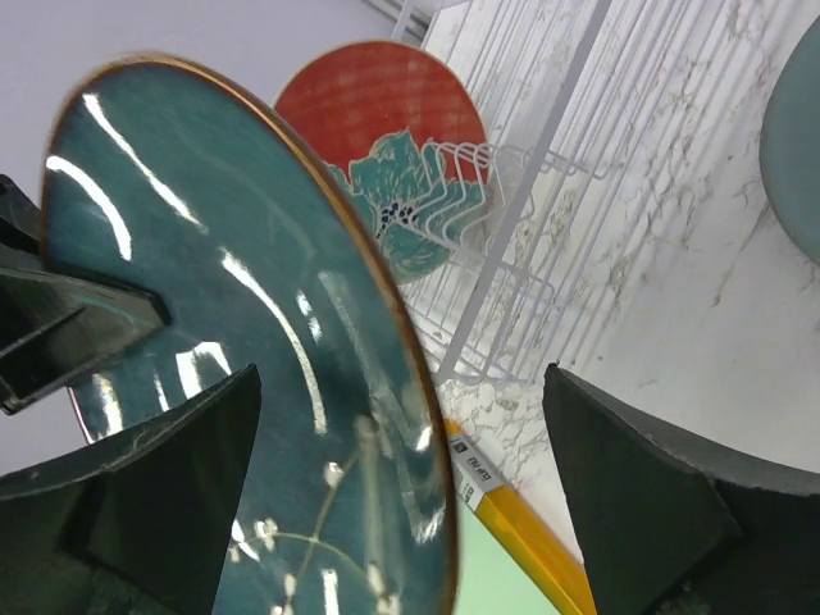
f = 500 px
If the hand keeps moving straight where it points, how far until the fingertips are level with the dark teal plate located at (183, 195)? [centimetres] 4.1 centimetres
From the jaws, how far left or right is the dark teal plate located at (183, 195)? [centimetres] Left 6.4 centimetres
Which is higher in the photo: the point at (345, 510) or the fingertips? The fingertips
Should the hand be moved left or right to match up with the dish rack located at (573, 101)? Right
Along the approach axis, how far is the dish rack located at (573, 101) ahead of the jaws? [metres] 0.348 metres
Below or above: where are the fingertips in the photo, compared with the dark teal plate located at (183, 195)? Below
